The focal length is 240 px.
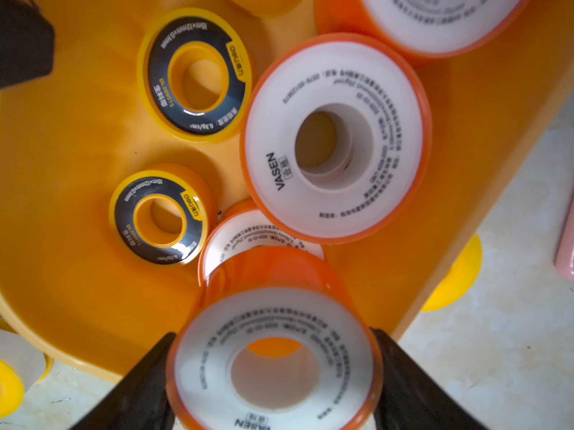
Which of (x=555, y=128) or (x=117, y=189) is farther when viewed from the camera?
(x=555, y=128)

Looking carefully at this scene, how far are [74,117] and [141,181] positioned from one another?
37mm

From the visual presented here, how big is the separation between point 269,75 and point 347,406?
112mm

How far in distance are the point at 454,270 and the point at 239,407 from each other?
0.436 feet

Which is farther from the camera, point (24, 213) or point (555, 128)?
point (555, 128)

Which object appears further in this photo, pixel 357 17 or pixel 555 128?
pixel 555 128

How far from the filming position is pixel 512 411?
220 mm

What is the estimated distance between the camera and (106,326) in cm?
11.1

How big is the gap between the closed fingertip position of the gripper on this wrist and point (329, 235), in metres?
0.05

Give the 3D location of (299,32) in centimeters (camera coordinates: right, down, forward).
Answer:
(0.6, -9.1, 12.6)

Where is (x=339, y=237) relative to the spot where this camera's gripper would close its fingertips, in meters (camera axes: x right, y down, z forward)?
(0.026, -0.040, 0.006)

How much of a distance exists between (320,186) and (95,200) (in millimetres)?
116

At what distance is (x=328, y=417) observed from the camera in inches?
3.39

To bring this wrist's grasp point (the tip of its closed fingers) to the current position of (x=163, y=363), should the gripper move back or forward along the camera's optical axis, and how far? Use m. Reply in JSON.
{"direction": "back", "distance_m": 0.018}

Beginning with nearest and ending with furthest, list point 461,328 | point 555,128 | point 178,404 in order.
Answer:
1. point 178,404
2. point 555,128
3. point 461,328

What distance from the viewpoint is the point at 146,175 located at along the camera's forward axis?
4.83 inches

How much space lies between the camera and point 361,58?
86mm

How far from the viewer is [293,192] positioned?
9.7 cm

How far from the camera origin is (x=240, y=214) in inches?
4.87

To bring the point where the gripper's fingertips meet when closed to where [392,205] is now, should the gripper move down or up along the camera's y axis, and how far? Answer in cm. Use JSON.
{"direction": "up", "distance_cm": 5.2}

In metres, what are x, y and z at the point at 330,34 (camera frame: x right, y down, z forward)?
(0.015, -0.059, 0.084)

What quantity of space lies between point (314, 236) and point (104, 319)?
0.348 feet

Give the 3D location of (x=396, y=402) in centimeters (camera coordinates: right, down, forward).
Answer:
(3.4, 5.6, 8.0)

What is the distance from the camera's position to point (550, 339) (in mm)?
200

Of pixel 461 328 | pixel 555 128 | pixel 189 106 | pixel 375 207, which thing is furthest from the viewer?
pixel 461 328

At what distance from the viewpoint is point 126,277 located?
13.0 centimetres

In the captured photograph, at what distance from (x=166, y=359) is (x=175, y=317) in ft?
0.17
